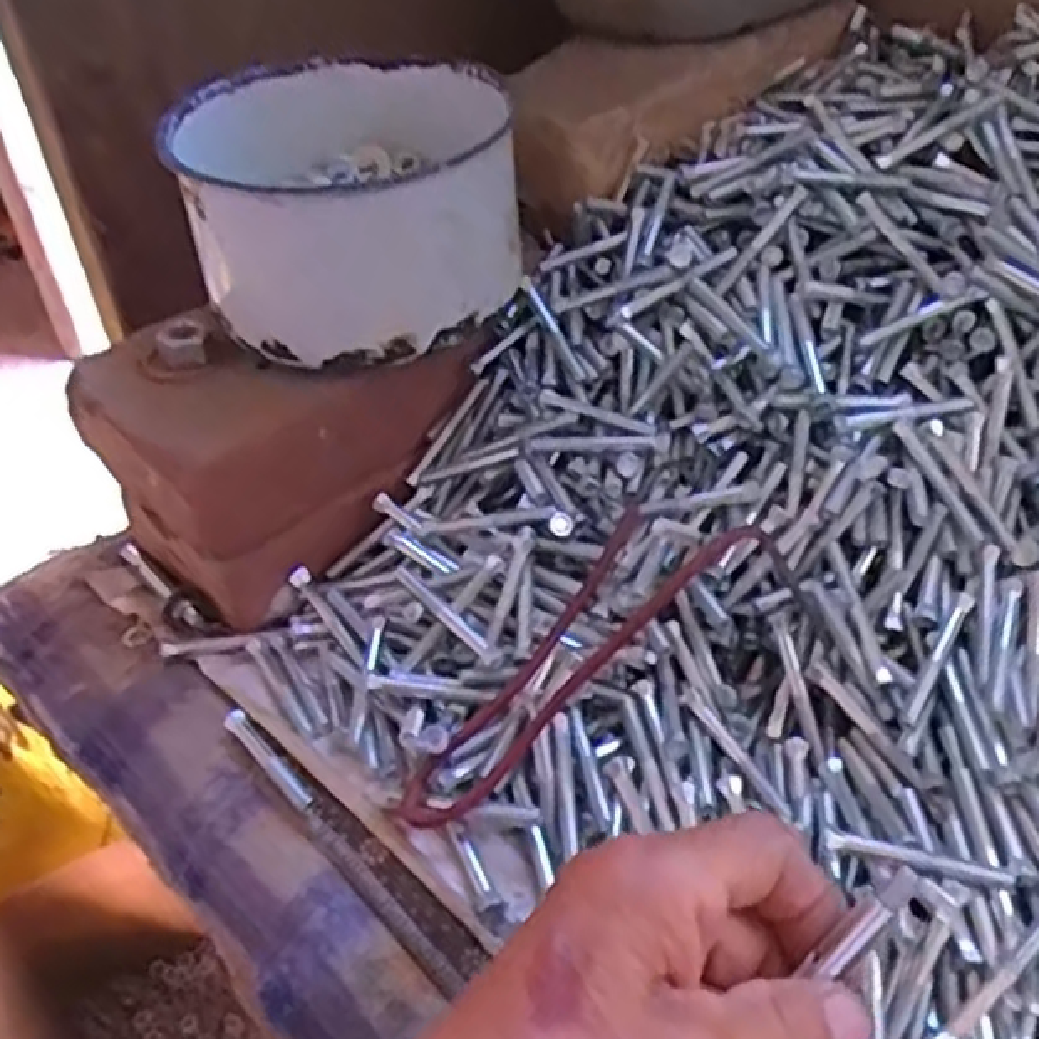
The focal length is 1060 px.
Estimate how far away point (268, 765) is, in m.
0.39
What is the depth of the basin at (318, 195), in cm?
44.9
